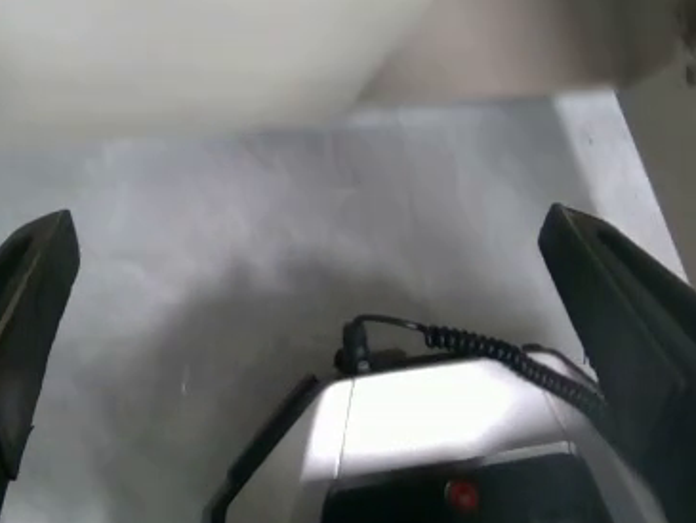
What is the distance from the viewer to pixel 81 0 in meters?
0.357

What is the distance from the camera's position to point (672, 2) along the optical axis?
0.729m

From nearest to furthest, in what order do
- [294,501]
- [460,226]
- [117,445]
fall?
[294,501] → [117,445] → [460,226]

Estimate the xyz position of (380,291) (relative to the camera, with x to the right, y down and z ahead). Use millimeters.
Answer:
(39, 39, 829)

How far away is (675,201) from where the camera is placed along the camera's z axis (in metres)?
0.803

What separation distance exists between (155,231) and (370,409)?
356 millimetres

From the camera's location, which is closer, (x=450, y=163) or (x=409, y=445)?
(x=409, y=445)

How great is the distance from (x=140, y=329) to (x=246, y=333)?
13.1cm

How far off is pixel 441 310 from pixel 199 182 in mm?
359

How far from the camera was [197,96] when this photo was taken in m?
0.543

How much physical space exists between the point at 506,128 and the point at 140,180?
51.2cm

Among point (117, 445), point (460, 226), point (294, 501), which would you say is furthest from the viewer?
point (460, 226)

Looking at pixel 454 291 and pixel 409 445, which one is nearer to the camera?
pixel 409 445

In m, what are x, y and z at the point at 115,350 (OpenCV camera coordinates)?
(-0.279, 0.107, 0.718)

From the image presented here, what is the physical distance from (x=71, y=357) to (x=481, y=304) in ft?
1.747

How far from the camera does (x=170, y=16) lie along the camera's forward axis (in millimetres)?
398

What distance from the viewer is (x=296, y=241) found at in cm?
80.1

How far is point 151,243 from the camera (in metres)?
0.742

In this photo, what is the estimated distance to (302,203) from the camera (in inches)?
31.80

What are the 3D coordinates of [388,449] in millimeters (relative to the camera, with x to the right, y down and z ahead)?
(34, 169, 570)

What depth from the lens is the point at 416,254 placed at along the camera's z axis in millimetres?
850

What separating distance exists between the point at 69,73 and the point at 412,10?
10.28 inches

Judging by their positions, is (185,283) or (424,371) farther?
(185,283)
